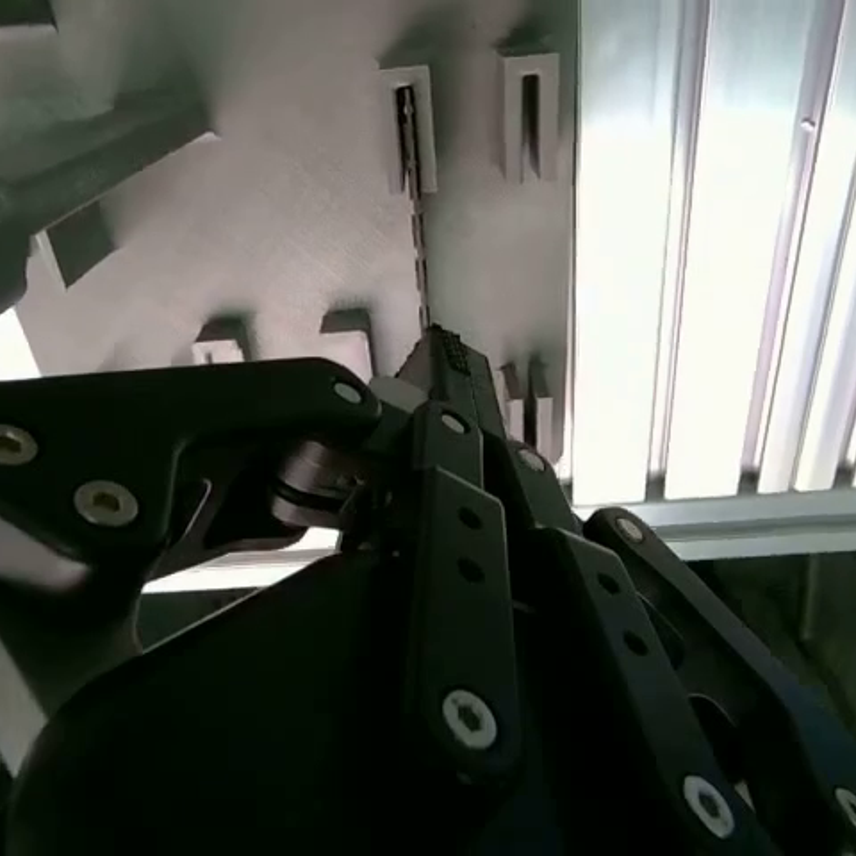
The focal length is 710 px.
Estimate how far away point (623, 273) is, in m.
0.255
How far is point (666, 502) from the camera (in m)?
0.311
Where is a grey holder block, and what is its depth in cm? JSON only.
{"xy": [528, 75], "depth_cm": 20.0}
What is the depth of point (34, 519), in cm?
7.0
